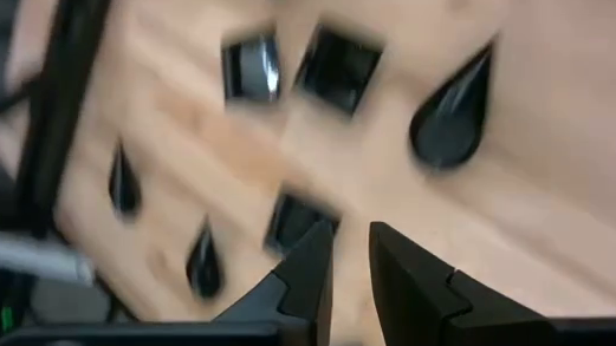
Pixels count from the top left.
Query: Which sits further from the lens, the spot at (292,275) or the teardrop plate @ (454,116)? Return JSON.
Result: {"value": "teardrop plate @ (454,116)"}
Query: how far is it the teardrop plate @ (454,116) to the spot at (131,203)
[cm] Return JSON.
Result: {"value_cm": 36.6}
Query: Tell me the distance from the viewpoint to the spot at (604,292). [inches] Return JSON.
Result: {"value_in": 9.3}
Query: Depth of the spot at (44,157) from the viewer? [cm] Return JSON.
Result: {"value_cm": 52.5}
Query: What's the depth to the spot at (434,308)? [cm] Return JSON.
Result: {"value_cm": 6.3}
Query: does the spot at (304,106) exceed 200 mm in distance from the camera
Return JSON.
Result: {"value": true}
